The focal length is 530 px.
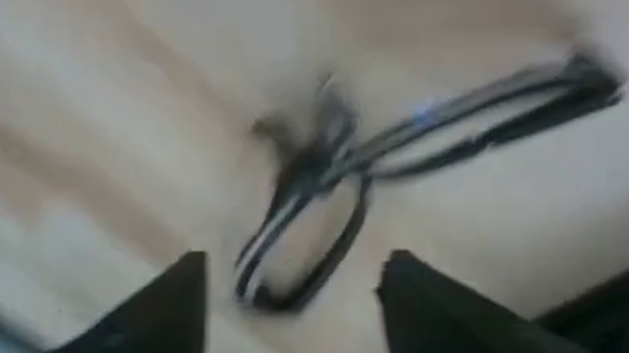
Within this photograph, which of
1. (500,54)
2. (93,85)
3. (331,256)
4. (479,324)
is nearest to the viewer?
(479,324)

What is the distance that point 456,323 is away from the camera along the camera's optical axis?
0.249ft

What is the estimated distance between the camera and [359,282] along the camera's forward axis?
21.4 centimetres

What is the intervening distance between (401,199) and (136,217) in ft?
0.348

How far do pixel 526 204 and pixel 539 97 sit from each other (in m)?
0.039

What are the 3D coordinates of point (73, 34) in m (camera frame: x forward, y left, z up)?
(0.175, 0.082, 0.049)

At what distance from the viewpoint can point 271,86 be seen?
17.6 cm

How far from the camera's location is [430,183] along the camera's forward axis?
0.187 metres

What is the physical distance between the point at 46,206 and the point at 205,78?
3.86 inches

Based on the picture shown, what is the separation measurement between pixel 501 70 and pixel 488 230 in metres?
0.059

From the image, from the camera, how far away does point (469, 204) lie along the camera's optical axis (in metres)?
0.189

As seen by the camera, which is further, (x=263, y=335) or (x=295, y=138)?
(x=263, y=335)

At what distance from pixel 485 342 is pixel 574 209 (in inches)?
5.19

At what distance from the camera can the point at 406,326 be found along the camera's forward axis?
0.303 ft

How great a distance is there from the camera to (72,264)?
9.12 inches

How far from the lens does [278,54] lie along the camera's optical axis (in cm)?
17.0

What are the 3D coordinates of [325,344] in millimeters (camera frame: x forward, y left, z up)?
(235, -4, -75)

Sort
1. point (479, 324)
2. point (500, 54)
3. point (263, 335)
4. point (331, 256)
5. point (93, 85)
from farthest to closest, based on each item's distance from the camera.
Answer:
point (263, 335) > point (331, 256) > point (93, 85) > point (500, 54) > point (479, 324)

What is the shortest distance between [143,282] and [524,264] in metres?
0.157

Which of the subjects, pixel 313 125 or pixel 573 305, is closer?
pixel 313 125

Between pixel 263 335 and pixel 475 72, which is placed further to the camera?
pixel 263 335

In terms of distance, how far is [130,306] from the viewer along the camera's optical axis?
2.96 inches

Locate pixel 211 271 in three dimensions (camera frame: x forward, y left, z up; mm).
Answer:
(222, 44, -40)
